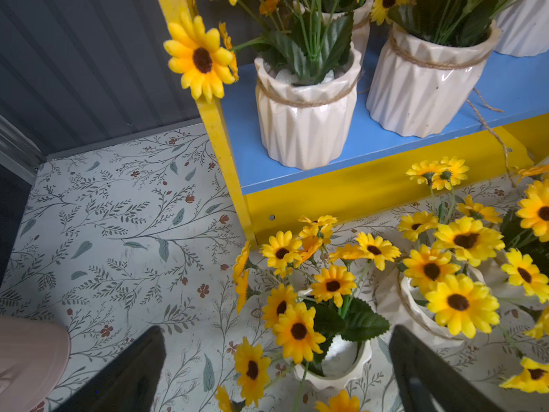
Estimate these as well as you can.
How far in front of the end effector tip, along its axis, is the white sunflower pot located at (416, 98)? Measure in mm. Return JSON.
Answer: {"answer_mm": 169}
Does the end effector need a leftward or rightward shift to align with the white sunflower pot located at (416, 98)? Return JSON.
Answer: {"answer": "right"}
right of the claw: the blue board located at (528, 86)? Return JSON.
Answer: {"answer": true}
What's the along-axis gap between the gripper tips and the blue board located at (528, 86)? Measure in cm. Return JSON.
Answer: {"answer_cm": 24.5}
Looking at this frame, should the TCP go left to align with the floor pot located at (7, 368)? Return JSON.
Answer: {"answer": true}
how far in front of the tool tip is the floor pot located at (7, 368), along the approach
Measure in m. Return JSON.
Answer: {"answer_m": 0.069}
